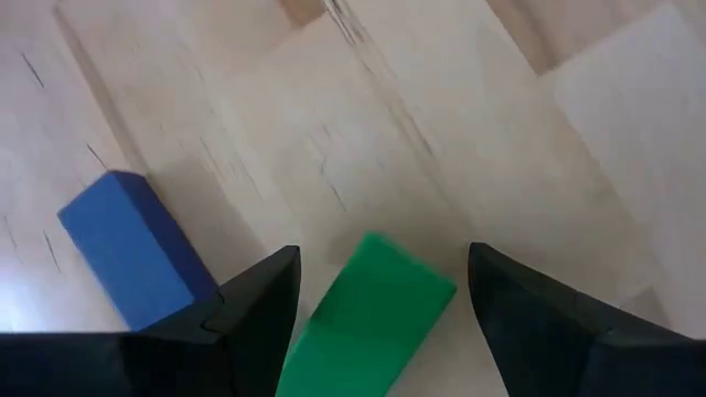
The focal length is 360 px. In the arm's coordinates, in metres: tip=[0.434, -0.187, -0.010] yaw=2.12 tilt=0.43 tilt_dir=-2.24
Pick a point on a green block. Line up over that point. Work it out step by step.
Green block: at (366, 318)
Going straight down, the gripper lands at: (388, 263)
Gap right in the picture ~ -0.005 m
Gap up in the picture ~ -0.012 m
Picture right, in the arm's axes = (cos(yaw), sin(yaw)) = (cos(2.12), sin(2.12)) = (-0.522, 0.853)
Picture up, in the arm's axes = (-sin(yaw), cos(yaw)) = (-0.853, -0.522)
Move = gap right * picture right + gap up * picture up = -0.005 * (-0.522, 0.853) + (-0.012) * (-0.853, -0.522) = (0.013, 0.002) m
Goal = tip + move = (0.434, -0.187) + (0.013, 0.002) = (0.447, -0.185) m
Distance to move = sqrt(0.013**2 + 0.002**2) = 0.013 m
Already lined up (within 0.02 m)? 0.013 < 0.02, so yes
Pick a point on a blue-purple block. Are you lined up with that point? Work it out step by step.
Blue-purple block: at (130, 263)
Going straight down, the gripper lands at: (388, 263)
Gap right in the picture ~ -0.076 m
Gap up in the picture ~ 0.001 m
Picture right, in the arm's axes = (cos(yaw), sin(yaw)) = (cos(2.12), sin(2.12)) = (-0.522, 0.853)
Picture up, in the arm's axes = (-sin(yaw), cos(yaw)) = (-0.853, -0.522)
Move = gap right * picture right + gap up * picture up = -0.076 * (-0.522, 0.853) + 0.001 * (-0.853, -0.522) = (0.039, -0.065) m
Goal = tip + move = (0.434, -0.187) + (0.039, -0.065) = (0.473, -0.252) m
Distance to move = sqrt(0.039**2 + (-0.065)**2) = 0.076 m
Lined up (within 0.02 m)? 0.076 >= 0.02, so no
